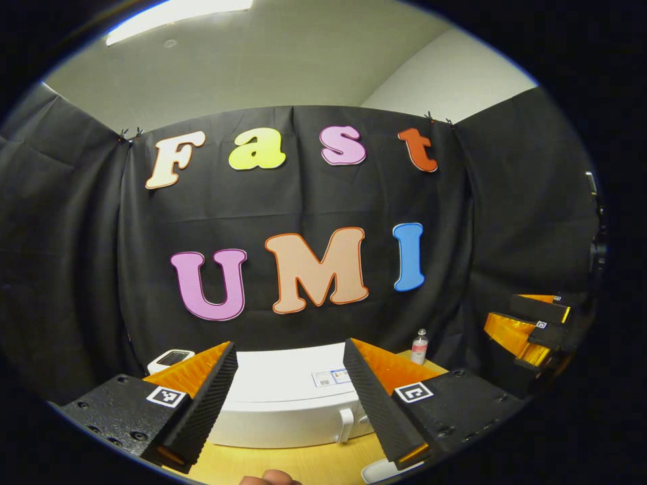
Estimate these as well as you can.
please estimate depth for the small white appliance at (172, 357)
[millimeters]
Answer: The camera is 494 millimeters from the small white appliance at (172, 357).
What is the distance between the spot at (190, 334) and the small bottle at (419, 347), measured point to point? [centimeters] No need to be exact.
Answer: It's about 87 centimeters.
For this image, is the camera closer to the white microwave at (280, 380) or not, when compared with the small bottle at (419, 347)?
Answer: Yes
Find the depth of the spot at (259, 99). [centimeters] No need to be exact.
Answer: 102 centimeters or so.
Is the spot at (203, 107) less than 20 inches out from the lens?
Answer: No
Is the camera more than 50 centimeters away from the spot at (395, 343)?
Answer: Yes
